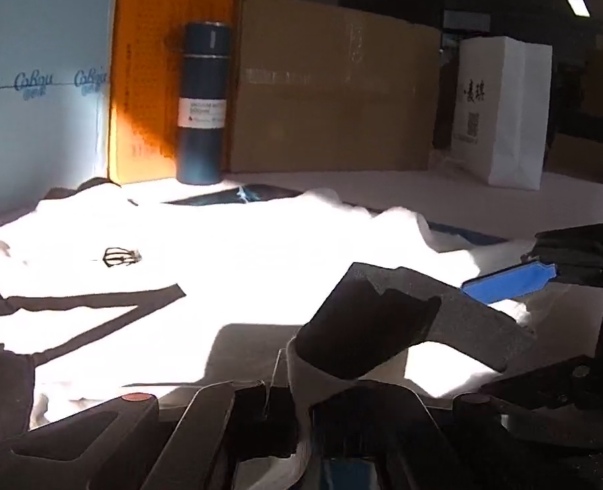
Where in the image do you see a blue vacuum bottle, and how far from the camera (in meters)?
(203,105), 0.619 meters

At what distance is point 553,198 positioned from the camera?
757mm

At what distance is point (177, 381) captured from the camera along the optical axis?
0.22 m

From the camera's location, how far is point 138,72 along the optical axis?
59.8cm

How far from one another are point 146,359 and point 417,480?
0.19m

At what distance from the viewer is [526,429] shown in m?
0.08

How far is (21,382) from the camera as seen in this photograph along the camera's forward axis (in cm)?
19.6

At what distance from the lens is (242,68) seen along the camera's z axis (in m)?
0.69

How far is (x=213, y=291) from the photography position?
318 millimetres

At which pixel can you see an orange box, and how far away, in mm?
[156, 78], 620 mm

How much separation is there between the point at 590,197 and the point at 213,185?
65.5 centimetres

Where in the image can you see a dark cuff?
(378, 320)

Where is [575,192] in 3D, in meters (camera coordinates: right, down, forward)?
(0.514, -0.098, 0.841)

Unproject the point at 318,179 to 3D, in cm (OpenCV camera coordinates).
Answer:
(2.6, -9.9, 75.3)

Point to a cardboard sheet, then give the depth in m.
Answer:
(337, 85), 0.776 m

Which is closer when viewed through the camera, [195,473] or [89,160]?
[195,473]

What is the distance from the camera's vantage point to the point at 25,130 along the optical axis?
473 millimetres

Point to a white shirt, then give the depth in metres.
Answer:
[243,260], 0.376 metres

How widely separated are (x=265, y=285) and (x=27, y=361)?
0.16 m

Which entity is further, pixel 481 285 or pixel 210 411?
pixel 481 285

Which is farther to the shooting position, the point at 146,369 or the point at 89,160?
the point at 89,160

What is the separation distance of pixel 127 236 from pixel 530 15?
6.17m

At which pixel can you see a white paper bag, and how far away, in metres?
(505, 112), 0.773 metres
